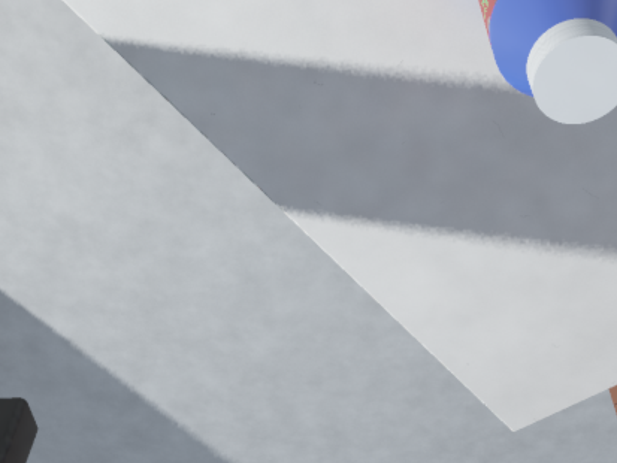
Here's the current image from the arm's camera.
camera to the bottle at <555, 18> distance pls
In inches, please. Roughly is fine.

I'd estimate 10 in.

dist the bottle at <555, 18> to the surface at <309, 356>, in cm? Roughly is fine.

It's about 148 cm.

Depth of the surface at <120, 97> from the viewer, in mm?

About 1361 mm from the camera.

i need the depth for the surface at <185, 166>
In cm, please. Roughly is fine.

It's roughly 143 cm from the lens.

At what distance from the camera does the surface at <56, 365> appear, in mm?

About 1754 mm from the camera.

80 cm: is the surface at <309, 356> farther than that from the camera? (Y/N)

Y

